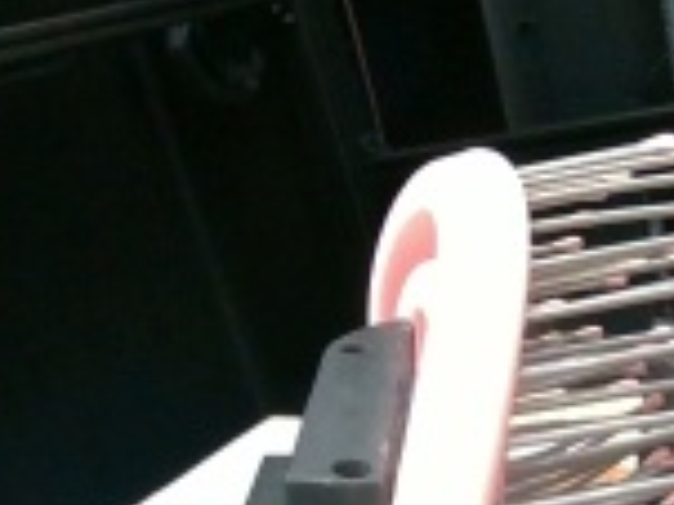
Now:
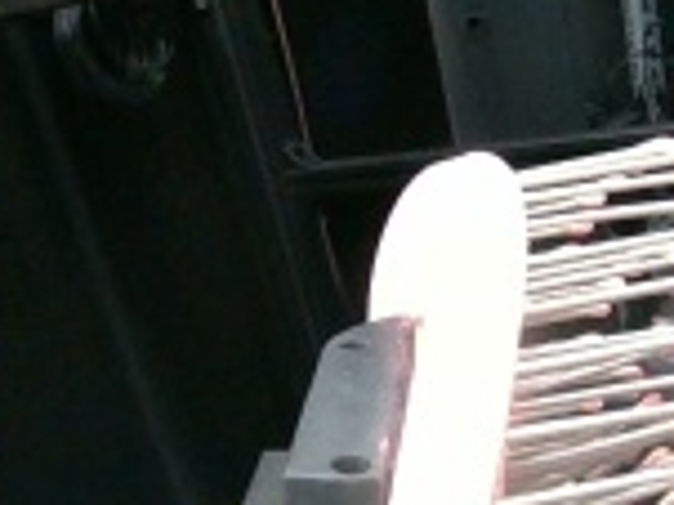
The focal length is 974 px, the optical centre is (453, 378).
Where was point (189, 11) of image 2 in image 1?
[279, 24]
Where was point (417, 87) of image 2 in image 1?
[475, 85]
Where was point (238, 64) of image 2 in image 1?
[321, 69]
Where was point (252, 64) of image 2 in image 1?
[332, 69]
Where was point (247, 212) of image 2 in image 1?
[329, 198]
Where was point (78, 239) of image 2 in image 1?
[189, 220]
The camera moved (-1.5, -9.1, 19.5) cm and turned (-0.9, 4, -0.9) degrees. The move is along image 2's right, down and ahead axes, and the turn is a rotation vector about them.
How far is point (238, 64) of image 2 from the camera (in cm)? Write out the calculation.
In image 1: (321, 69)
Lens distortion: small
Corrected for the turn = (321, 69) rotated by (0.9, -4, 0.9) degrees = (255, 46)
Shift in y = 46 − 64 = -18 px
Pixels from centre = 46 − 378 = -332 px
Depth = (focal length × move down − pixels from centre × move ahead) / shift = (974 × (-9.1) − (-332) × 19.5) / (-18) = (-8863.4 − (-6474)) / (-18) = -2389.4 / (-18) = 132.7 cm
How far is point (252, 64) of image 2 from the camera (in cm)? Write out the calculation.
In image 1: (332, 69)
Lens distortion: small
Corrected for the turn = (332, 69) rotated by (0.9, -4, 0.9) degrees = (267, 46)
Shift in y = 46 − 64 = -18 px
Pixels from centre = 46 − 378 = -332 px
Depth = (focal length × move down − pixels from centre × move ahead) / shift = (974 × (-9.1) − (-332) × 19.5) / (-18) = (-8863.4 − (-6474)) / (-18) = -2389.4 / (-18) = 132.7 cm
